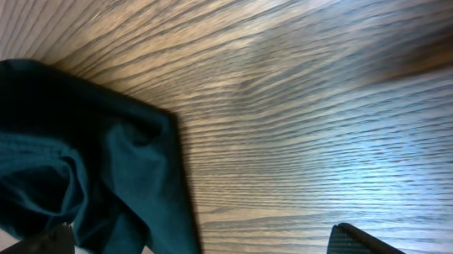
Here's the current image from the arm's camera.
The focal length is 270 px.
How far would the fingers have to move in a straight line to touch the fabric at (56, 151) in centimeters? 13.7cm
